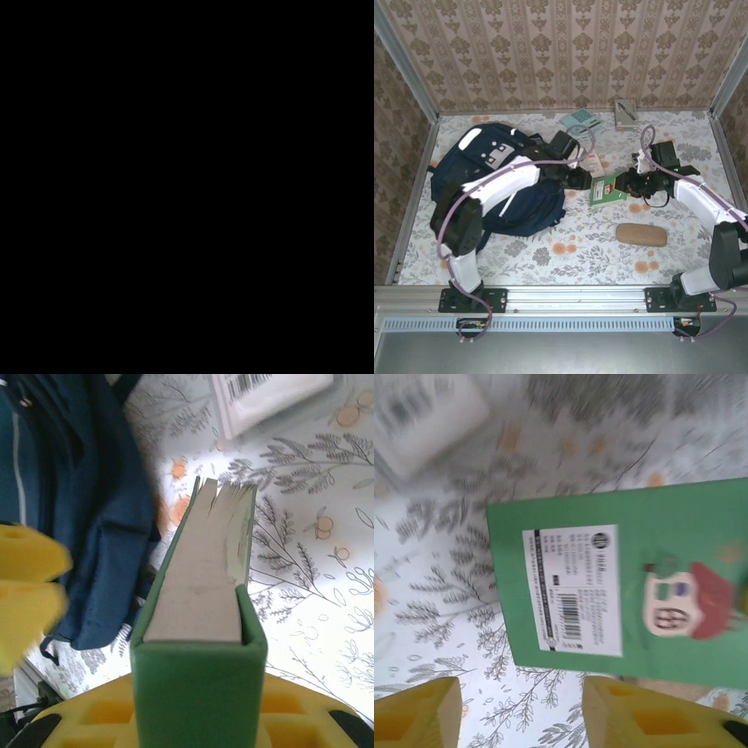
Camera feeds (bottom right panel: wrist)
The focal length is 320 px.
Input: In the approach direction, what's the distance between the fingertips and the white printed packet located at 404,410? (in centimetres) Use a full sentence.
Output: Along where the gripper points, the separation between its tips and the white printed packet located at 404,410 is 13.1 centimetres.
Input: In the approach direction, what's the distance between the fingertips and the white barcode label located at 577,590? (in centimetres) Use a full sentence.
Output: Along where the gripper points, the separation between its tips and the white barcode label located at 577,590 is 5.8 centimetres.
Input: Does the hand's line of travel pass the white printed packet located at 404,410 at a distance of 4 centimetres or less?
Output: nope
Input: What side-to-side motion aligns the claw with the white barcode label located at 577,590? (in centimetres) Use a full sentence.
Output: With respect to the gripper tips, the lateral displacement of the white barcode label located at 577,590 is 2.5 centimetres to the right.
